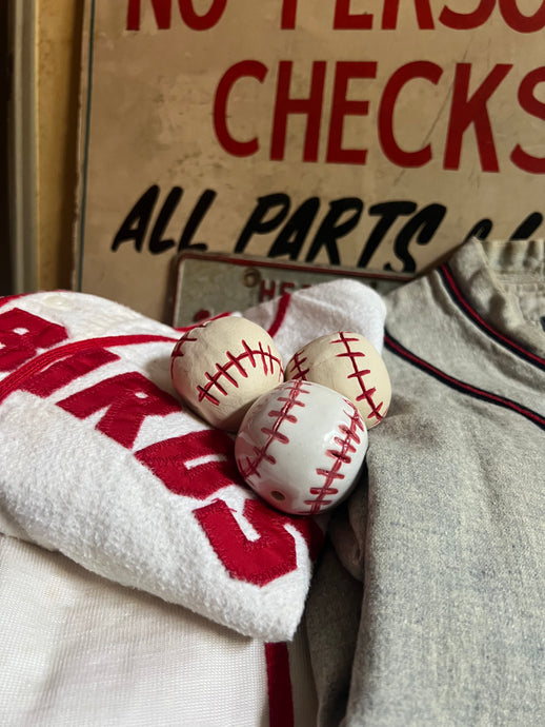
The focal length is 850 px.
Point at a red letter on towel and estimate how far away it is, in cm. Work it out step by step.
Location: (260, 549)
Endpoints: (201, 526), (316, 554)
Size in the image = sqrt((316 - 201)^2 + (554 - 526)^2) = 118 px
Real size: about 5.9 cm
Depth = focal length * real size / size in the image = 850 * 5.9 / 118 = 42.5 cm
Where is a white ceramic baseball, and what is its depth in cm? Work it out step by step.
Location: (301, 447)
Endpoints: (289, 512), (313, 382)
Size in the image = sqrt((313 - 289)^2 + (512 - 382)^2) = 132 px
Real size: about 6.9 cm
Depth = focal length * real size / size in the image = 850 * 6.9 / 132 = 44.4 cm
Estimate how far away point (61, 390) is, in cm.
47.9
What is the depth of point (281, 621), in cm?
40.3
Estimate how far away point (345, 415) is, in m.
0.45
